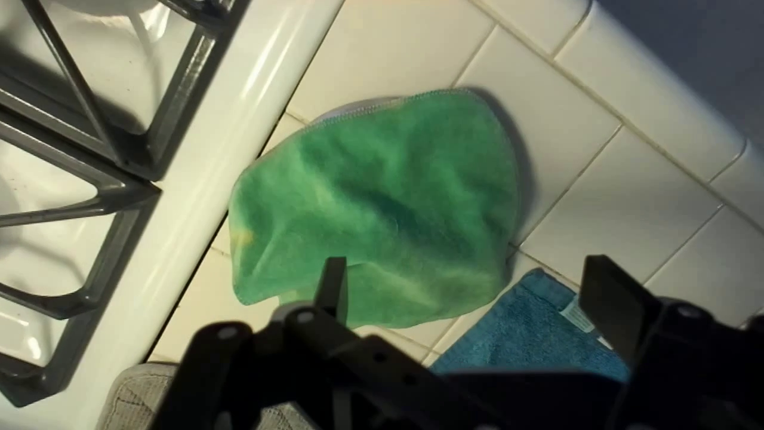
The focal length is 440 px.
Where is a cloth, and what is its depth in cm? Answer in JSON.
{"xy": [382, 203], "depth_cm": 25.4}
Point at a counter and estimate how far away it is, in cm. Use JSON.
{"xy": [621, 203], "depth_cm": 31.5}
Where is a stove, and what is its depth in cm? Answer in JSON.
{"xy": [250, 95], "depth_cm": 27.5}
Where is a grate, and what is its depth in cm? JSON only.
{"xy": [190, 83], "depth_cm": 26.8}
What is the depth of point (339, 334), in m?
0.11
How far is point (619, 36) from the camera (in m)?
0.27
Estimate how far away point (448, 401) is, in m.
0.08
